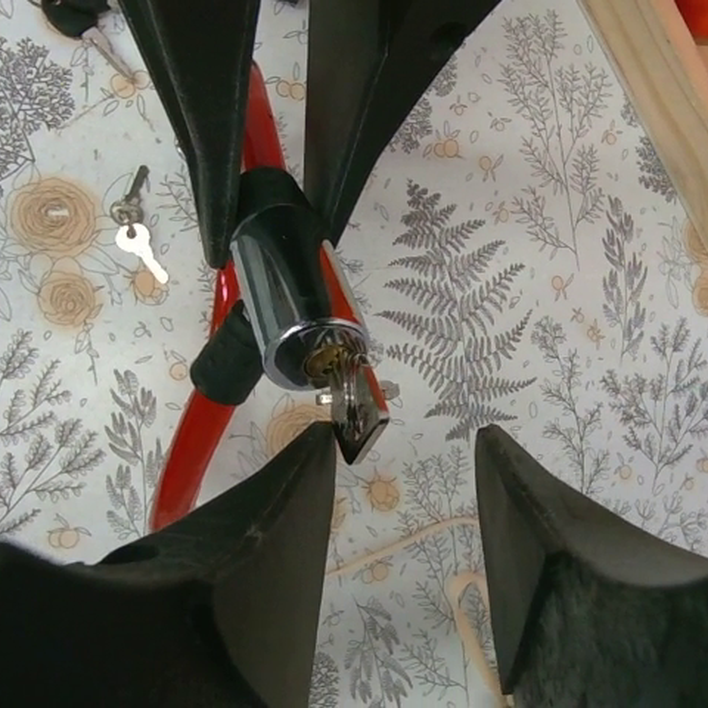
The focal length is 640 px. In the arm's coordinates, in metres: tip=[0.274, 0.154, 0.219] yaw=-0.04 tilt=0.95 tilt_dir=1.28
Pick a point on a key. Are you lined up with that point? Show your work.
Key: pixel (357, 396)
Spot straight below the gripper: (283, 408)
Gap right in the image ≈ -0.013 m (measured parallel to the ground, though from here the point appears right of the landing spot)
Gap up in the image ≈ 0.011 m
Image right, in the arm's axes = (cos(yaw), sin(yaw)) = (cos(-0.04), sin(-0.04)) = (0.999, -0.040)
Image up, in the arm's axes = (-sin(yaw), cos(yaw)) = (0.040, 0.999)
Move = gap right × image right + gap up × image up = -0.013 × (0.999, -0.040) + 0.011 × (0.040, 0.999) = (-0.013, 0.012) m
Goal = tip + move = (0.274, 0.154) + (-0.013, 0.012) = (0.261, 0.166) m
Distance to move = √((-0.013)² + 0.012²) = 0.018 m
Lined up (within 0.02 m)? 0.018 < 0.02, so yes
